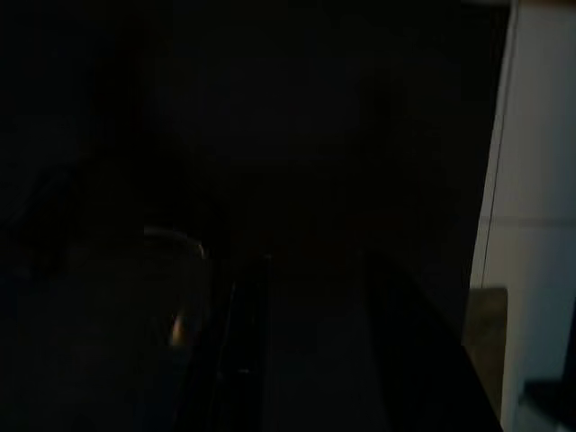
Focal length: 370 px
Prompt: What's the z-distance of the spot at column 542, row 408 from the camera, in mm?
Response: about 898 mm

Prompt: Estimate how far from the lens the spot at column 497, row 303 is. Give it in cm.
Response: about 82.9 cm

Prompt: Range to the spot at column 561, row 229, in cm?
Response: about 83.1 cm

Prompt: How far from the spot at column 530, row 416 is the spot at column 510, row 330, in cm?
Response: about 24.2 cm

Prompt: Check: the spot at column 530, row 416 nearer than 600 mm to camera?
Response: no

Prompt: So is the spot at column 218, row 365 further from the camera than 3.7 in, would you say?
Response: no

